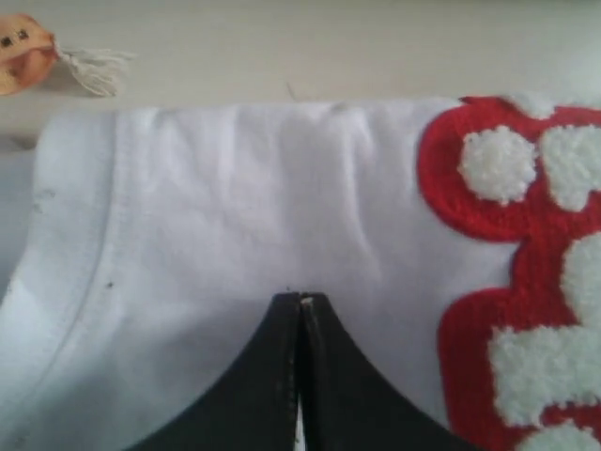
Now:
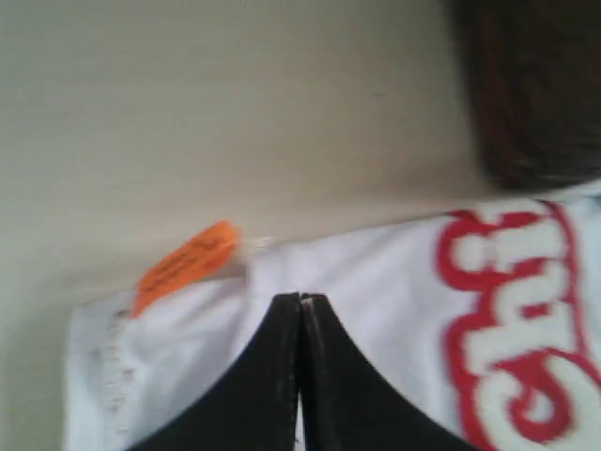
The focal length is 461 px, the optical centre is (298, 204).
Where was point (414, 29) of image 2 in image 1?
out of view
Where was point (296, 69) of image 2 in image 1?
out of view
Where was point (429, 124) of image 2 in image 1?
out of view
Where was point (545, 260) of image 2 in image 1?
out of view
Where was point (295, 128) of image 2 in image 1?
out of view
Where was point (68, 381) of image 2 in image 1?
out of view
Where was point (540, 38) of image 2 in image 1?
out of view
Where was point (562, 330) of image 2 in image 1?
out of view
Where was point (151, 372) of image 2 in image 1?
out of view
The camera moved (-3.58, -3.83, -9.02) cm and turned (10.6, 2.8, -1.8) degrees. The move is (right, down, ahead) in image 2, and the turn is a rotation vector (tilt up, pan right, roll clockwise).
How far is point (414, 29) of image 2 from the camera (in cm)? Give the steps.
Match in image 1: out of view, so can't triangulate
Depth by eye ~ 30.6 cm
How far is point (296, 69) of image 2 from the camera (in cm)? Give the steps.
Match in image 1: out of view, so can't triangulate
Depth by eye ~ 26.5 cm
